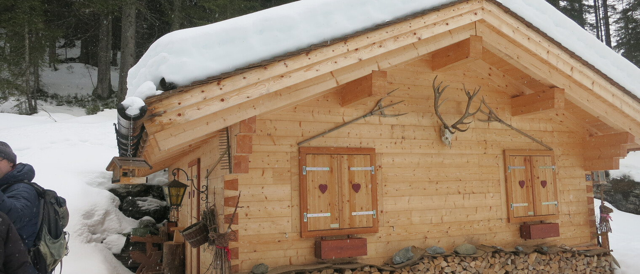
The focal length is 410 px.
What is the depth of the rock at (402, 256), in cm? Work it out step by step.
Edge pixels: (392, 262), (413, 253)
Actual span: about 29.0 cm
Apparent span = sqrt((413 - 392)^2 + (262 - 253)^2) = 23 px
Distance = focal length * actual span / apparent span = 410 * 29.0 / 23 = 517.0 cm
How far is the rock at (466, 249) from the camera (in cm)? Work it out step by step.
Edge pixels: (453, 249), (476, 249)
Actual span: about 32.2 cm
Apparent span = 476 - 453 = 23 px
Distance = focal length * actual span / apparent span = 410 * 32.2 / 23 = 574.0 cm
